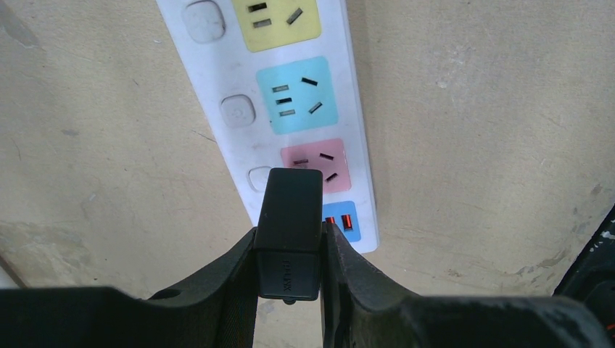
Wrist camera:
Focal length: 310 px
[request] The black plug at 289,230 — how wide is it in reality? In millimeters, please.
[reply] 25 millimeters
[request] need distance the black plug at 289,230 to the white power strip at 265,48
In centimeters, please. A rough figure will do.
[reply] The distance is about 8 centimeters.
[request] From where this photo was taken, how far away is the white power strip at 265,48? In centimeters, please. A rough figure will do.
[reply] The camera is 14 centimeters from the white power strip at 265,48.
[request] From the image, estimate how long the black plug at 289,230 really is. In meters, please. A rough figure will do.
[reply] close to 0.06 meters
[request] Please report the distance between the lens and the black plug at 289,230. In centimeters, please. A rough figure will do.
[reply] The depth is 12 centimeters.
